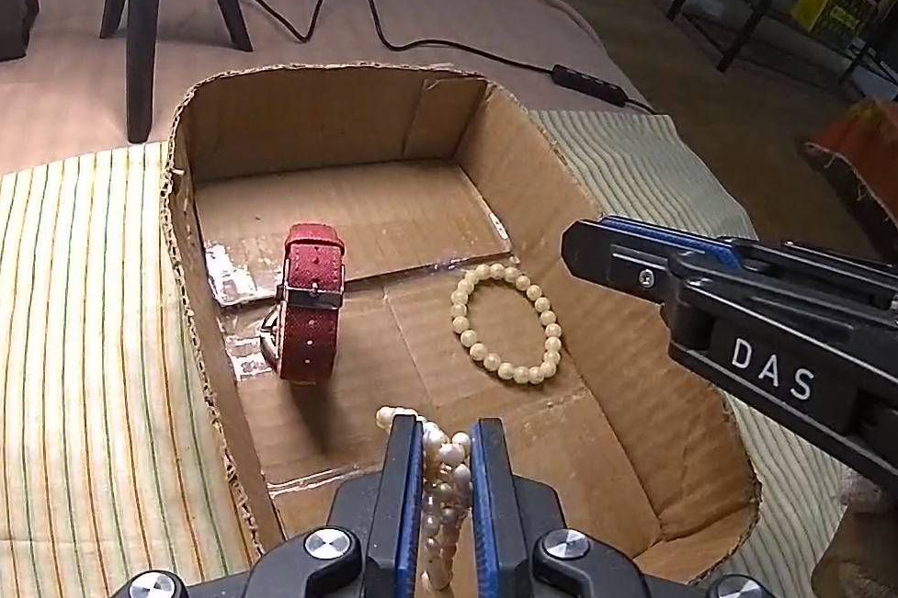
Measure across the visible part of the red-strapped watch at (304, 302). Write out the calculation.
Real size ~ 2.1 cm
Endpoints: (279, 299), (340, 307)
Apparent size = sqrt((340 - 279)**2 + (307 - 299)**2) = 62 px
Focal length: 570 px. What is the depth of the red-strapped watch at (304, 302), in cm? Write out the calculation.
Depth = focal length * real size / apparent size = 570 * 2.1 / 62 = 19.3 cm
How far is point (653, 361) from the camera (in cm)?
23.2
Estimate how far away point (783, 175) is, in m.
1.260
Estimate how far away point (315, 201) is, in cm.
27.9
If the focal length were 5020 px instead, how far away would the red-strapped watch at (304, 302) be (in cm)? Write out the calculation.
Depth = focal length * real size / apparent size = 5020 * 2.1 / 62 = 170.0 cm
